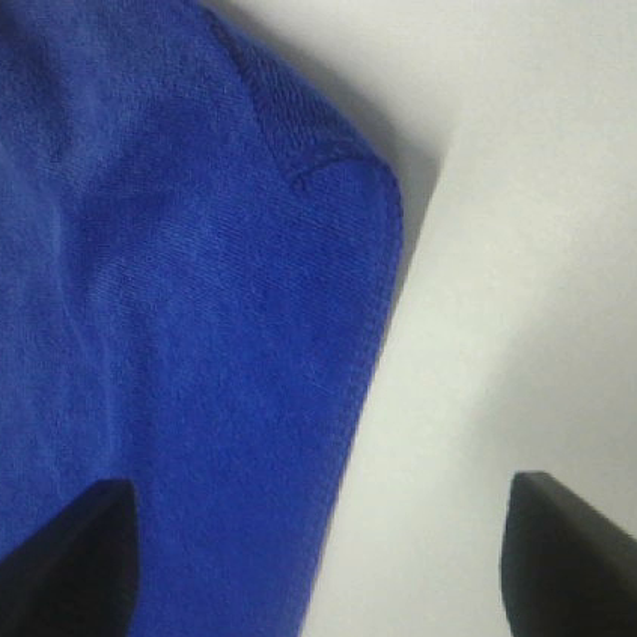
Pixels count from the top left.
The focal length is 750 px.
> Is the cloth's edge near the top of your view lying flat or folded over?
The cloth's edge near the top is folded over on itself.
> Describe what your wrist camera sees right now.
A blue cloth with a stitched edge covers the left side of the view, with some soft wrinkles and a folded edge near the top. It lies on a plain, pale surface that fills the right side. Two dark gripper fingers show at the bottom left and bottom right corners.
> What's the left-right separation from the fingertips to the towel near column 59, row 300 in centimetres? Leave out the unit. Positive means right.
-8.6
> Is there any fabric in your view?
Yes, there is.
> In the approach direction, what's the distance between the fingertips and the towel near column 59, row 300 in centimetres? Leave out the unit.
15.1
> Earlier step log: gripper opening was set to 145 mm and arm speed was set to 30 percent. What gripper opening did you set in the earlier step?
The gripper opening was set to 145 mm.
